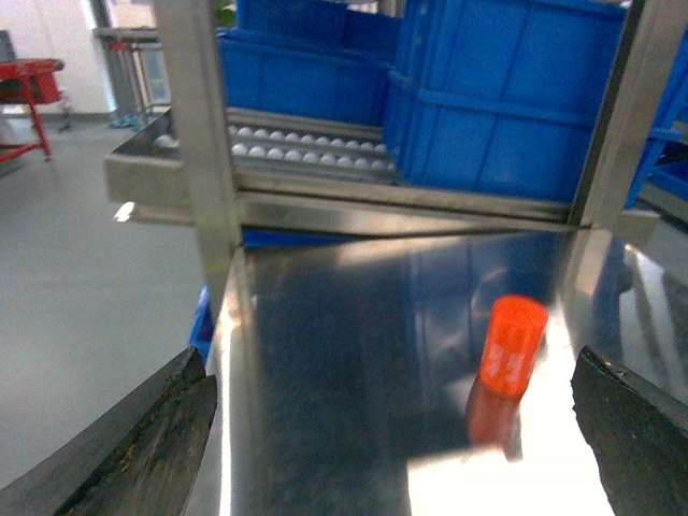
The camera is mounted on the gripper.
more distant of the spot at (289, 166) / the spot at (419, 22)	The spot at (289, 166).
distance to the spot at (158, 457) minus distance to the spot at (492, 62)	-23.4 inches.
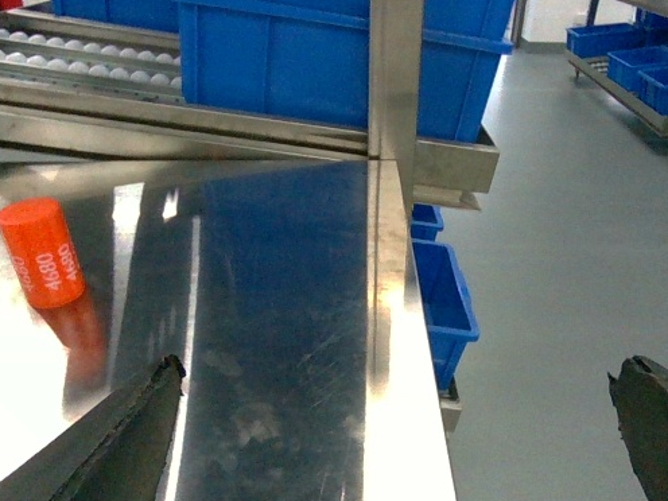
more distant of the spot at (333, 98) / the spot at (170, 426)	The spot at (333, 98).
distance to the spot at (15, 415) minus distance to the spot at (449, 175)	-17.9 inches.
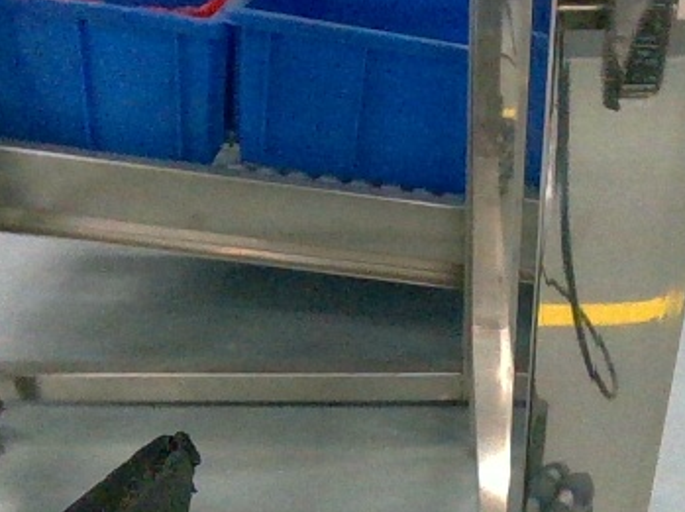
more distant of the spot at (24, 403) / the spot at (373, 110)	The spot at (24, 403).
